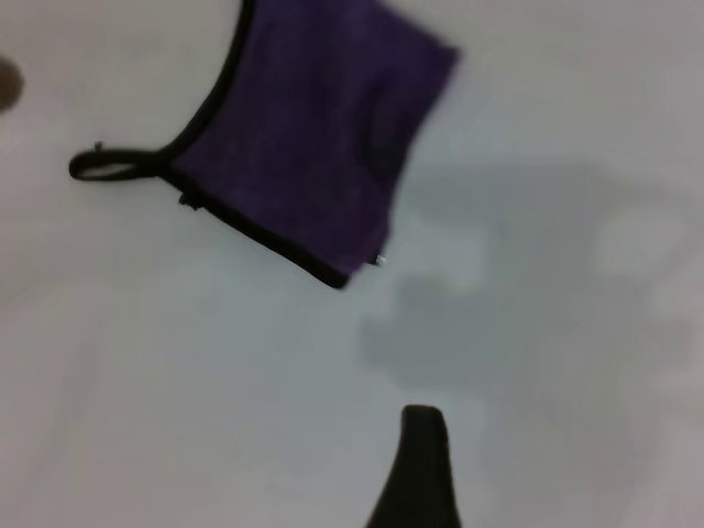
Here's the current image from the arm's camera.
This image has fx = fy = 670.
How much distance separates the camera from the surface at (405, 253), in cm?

34.2 centimetres.

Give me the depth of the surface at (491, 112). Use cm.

34.1 centimetres.

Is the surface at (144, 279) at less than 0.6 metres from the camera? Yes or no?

Yes.

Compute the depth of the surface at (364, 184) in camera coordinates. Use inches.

13.4 inches.

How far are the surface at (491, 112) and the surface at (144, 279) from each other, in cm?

19.8 centimetres.

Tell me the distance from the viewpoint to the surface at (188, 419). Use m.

0.348 metres.

